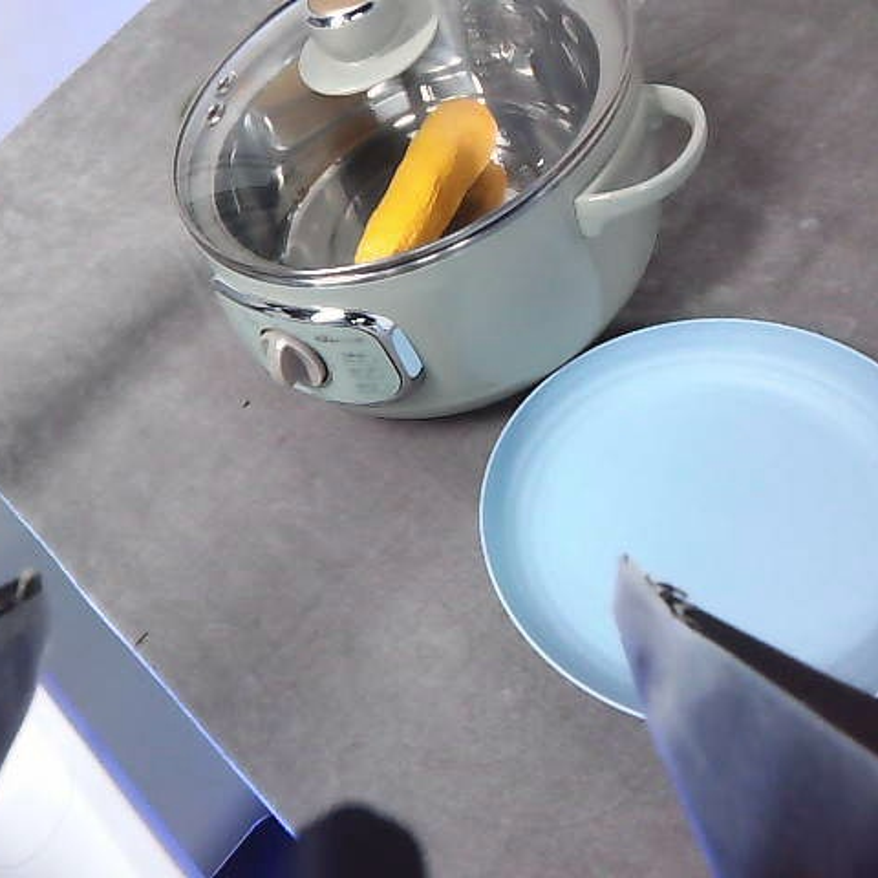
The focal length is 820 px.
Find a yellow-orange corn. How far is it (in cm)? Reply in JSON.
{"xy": [427, 183], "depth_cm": 44.4}
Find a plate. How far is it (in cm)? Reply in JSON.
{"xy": [710, 513], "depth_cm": 38.3}
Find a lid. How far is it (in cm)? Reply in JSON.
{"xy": [471, 75], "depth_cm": 47.7}
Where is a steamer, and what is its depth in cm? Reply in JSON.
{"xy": [471, 311], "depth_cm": 38.0}
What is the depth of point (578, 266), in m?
0.385
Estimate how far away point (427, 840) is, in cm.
36.0
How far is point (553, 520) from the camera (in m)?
0.408
